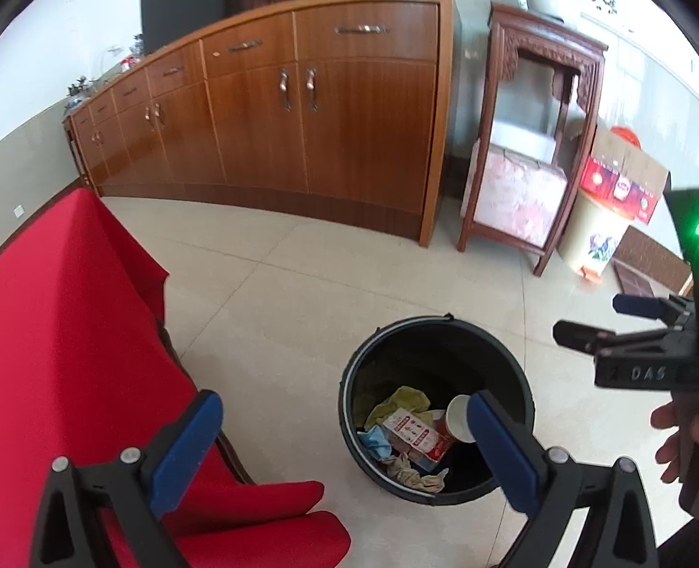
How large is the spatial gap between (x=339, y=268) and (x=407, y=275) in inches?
7.57

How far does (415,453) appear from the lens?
38.1 centimetres

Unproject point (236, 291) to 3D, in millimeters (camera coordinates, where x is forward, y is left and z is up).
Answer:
(776, 315, -18)

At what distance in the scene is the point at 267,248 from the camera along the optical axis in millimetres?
913

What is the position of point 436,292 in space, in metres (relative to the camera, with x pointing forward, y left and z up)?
(0.766, -0.236, -0.021)

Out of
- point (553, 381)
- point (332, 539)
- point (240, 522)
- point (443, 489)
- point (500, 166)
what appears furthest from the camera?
point (500, 166)

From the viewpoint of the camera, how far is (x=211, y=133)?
90.7cm

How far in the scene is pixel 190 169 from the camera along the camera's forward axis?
3.509 ft

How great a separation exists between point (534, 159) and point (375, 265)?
24.04 inches

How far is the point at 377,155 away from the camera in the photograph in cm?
77.4

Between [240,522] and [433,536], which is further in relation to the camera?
[433,536]

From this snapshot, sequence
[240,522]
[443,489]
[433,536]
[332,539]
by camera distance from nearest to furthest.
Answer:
1. [240,522]
2. [332,539]
3. [443,489]
4. [433,536]

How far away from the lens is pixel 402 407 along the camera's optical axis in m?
0.443

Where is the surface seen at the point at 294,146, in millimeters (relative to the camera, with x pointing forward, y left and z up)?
(848, 172, 440)

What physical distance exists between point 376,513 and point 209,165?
124.7 cm

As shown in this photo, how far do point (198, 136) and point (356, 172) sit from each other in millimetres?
663

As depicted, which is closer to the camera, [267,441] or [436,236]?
[267,441]

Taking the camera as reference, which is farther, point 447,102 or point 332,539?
point 447,102

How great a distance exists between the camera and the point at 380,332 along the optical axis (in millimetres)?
370

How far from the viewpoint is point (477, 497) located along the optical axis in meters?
0.217

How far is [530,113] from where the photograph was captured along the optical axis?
0.800 m

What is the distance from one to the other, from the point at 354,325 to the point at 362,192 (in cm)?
42.7

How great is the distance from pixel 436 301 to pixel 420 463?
1.468ft
